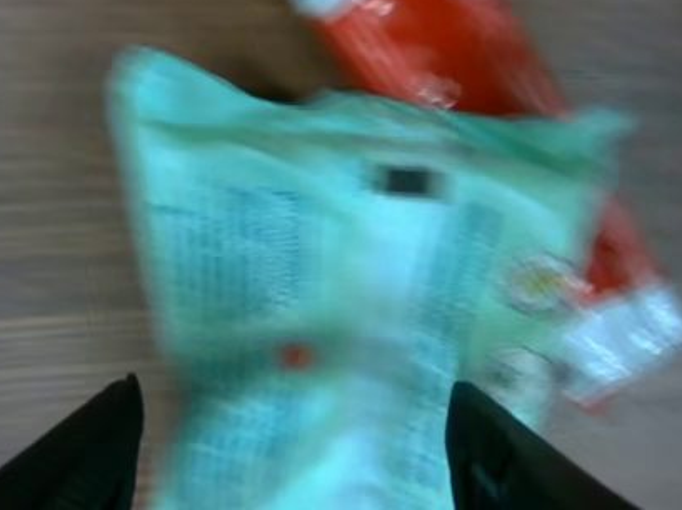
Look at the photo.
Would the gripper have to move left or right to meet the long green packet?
right
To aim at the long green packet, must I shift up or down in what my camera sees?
up
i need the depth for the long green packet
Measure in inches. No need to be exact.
around 4 inches
